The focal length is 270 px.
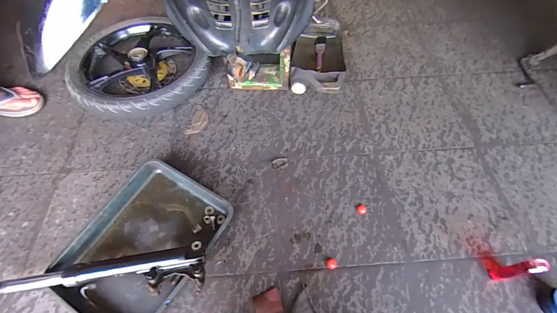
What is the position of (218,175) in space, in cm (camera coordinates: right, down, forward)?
(-16.5, 5.1, 75.5)

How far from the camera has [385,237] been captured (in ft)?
2.167

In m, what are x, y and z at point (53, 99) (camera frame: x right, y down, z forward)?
(-0.729, -0.186, 0.888)

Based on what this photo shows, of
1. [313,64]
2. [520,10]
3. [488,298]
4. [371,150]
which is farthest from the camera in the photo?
[520,10]

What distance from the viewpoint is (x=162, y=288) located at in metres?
0.596

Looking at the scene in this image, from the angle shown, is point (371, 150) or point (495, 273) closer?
point (495, 273)

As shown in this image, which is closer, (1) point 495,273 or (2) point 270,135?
(1) point 495,273

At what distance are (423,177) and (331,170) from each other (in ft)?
0.811

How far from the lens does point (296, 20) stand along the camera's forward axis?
654 mm

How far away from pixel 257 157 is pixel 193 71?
0.339m

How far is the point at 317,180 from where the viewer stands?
0.744 metres

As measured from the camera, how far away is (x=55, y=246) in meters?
0.656

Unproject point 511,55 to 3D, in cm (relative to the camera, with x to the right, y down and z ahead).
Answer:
(85.6, -37.0, 100.9)

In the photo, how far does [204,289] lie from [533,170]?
90.6 cm

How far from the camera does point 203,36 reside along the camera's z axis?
68.0cm

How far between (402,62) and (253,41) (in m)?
0.575

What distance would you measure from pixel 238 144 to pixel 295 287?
1.342ft

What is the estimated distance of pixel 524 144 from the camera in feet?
2.620

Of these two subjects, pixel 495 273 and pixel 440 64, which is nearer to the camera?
pixel 495 273

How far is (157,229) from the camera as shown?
0.668 m

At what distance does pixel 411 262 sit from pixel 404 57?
2.354 feet

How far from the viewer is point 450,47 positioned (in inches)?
39.84

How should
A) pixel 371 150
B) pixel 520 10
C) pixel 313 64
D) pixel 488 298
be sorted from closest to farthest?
1. pixel 488 298
2. pixel 371 150
3. pixel 313 64
4. pixel 520 10
